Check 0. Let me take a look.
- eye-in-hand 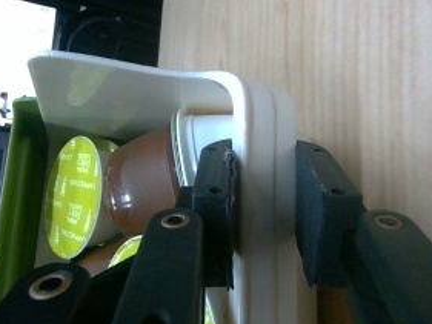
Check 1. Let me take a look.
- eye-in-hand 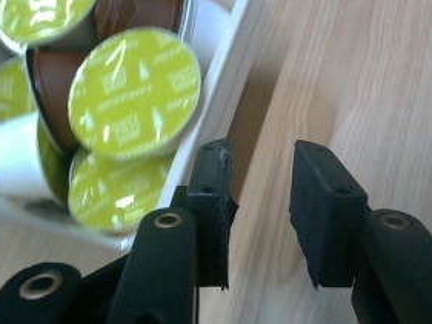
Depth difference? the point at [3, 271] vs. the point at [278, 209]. 13.6 cm
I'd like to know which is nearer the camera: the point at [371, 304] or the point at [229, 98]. the point at [371, 304]
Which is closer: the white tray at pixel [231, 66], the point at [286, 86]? the white tray at pixel [231, 66]
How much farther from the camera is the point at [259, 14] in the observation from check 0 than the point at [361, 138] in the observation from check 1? 7.9 cm
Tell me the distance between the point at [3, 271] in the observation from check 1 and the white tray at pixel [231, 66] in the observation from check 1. 27.5 cm
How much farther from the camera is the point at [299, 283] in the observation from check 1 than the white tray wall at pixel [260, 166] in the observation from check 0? 4.5 cm
